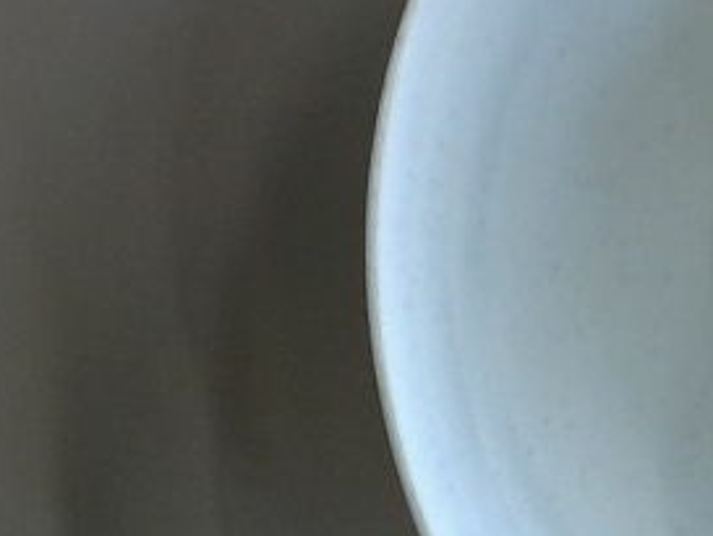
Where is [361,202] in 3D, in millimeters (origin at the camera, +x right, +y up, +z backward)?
(1, 11, -205)

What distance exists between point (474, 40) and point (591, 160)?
3.0 centimetres

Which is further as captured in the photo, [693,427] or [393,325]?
[693,427]

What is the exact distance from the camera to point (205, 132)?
0.199 metres

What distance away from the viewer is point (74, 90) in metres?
0.195

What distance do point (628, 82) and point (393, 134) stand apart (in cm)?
4.6

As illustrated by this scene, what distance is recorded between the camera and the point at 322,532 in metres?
0.202

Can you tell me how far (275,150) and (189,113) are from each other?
0.016 meters

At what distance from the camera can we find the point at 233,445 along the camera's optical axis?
0.654 feet

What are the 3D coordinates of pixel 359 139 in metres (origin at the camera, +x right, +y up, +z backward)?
(0.000, 0.021, -0.205)

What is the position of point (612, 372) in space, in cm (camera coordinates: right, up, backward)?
(4.1, -1.7, -20.8)

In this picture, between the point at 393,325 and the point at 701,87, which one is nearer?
the point at 393,325

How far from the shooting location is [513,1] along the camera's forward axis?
0.197 m

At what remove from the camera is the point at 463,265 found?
0.650 ft

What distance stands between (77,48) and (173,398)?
6.0 centimetres

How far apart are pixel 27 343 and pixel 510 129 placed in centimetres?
8.6

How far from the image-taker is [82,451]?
0.194 metres

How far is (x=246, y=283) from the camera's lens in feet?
0.657

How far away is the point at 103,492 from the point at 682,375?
97mm

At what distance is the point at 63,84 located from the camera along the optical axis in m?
0.194
